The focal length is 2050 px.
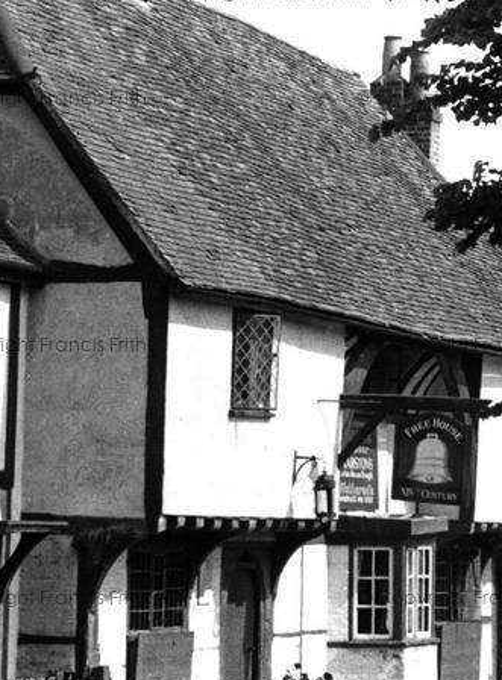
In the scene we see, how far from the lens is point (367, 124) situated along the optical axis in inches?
1298

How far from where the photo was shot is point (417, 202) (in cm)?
3167

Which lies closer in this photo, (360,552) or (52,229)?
(52,229)

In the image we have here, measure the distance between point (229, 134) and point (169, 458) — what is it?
6.32 meters

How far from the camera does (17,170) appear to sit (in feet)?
74.1

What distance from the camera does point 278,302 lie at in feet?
77.4

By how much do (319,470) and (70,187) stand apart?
4982mm

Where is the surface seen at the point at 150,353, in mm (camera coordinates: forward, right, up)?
(22001, -1073, -146)

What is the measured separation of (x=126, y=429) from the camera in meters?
22.1

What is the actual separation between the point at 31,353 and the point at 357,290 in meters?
5.42

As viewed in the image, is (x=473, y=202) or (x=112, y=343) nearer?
(x=473, y=202)

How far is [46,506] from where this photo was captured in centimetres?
2222

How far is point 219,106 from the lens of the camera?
27337mm

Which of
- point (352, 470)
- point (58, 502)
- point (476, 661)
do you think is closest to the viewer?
point (58, 502)

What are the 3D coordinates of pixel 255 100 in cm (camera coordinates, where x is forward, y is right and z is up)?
(2888, 6, 337)

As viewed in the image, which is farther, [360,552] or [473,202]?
[360,552]

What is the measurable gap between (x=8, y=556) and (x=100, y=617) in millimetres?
1452

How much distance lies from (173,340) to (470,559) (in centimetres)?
1067

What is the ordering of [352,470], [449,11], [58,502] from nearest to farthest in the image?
1. [449,11]
2. [58,502]
3. [352,470]

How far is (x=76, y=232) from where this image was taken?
2240 cm

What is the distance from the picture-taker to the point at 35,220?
22490 mm

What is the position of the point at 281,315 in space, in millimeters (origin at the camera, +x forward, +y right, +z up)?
(24047, 355, 284)

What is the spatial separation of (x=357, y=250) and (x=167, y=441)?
6.44 metres
